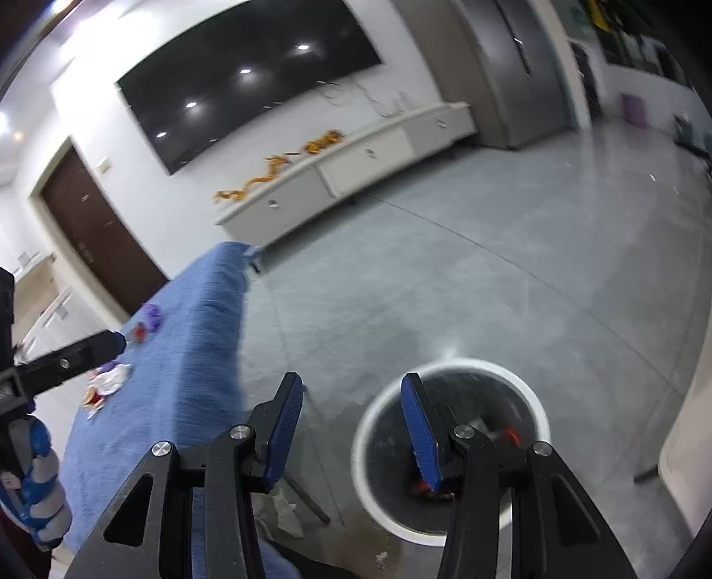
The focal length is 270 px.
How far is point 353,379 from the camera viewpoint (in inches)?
29.70

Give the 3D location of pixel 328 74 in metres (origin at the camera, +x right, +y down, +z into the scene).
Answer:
(-0.146, -1.468, 1.236)

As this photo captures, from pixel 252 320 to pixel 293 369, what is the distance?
455 millimetres

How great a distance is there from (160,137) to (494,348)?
1.92 m

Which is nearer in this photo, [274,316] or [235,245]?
[235,245]

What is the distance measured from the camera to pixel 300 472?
60.6 cm

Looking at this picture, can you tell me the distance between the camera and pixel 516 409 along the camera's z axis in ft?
1.00

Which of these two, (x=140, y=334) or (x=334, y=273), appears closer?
(x=140, y=334)

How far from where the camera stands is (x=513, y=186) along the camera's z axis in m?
1.09

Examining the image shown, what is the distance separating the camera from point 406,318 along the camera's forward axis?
83.3 cm

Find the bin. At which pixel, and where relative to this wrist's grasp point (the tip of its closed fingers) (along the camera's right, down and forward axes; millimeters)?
(529, 396), offset (221, 72, 150)

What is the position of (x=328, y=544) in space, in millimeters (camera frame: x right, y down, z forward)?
(-52, 511, 434)

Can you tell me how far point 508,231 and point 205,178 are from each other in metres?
1.68

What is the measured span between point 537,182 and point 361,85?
50.08 inches

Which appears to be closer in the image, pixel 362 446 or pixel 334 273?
pixel 362 446

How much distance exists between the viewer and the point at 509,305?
688mm

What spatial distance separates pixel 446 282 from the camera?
86.2cm

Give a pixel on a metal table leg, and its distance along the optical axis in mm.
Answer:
[306,496], 542 mm

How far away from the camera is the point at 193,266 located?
561 millimetres
